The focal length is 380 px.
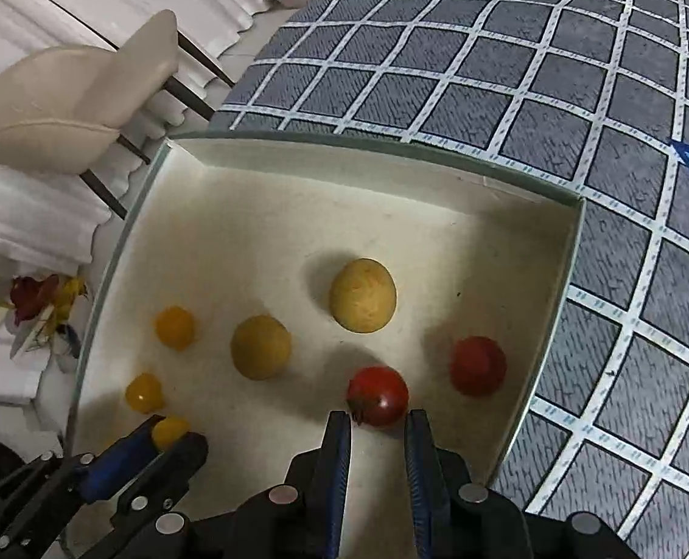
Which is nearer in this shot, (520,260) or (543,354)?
(543,354)

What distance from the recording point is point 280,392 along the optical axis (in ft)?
0.50

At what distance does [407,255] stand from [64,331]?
1.54 metres

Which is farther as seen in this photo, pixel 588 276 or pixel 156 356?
pixel 156 356

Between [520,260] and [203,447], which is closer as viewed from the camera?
[520,260]

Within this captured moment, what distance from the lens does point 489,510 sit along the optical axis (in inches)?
2.47

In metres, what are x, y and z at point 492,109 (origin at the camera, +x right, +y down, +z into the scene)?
(0.067, -0.082, 0.154)

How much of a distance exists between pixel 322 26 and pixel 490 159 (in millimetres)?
171

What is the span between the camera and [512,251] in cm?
13.2

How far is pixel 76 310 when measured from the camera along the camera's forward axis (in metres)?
1.18

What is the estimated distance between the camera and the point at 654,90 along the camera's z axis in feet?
0.40

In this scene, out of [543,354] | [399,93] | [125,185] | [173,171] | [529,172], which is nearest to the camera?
[543,354]

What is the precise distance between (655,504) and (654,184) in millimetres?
129

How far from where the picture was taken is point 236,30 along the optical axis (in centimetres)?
129.2

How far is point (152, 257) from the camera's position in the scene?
0.668 feet

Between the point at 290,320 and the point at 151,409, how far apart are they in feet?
0.31

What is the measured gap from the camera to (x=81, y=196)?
3.890 ft

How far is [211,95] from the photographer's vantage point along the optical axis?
1.24 meters

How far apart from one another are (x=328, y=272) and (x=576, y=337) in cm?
10.2

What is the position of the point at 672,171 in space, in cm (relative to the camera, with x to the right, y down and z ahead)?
(13.9, -5.4, 11.1)

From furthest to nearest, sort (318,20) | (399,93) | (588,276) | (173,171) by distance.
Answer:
(318,20) > (173,171) > (399,93) > (588,276)

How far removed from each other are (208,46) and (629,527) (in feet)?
5.62

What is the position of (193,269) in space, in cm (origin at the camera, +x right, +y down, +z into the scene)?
(-8.2, -0.7, 19.4)
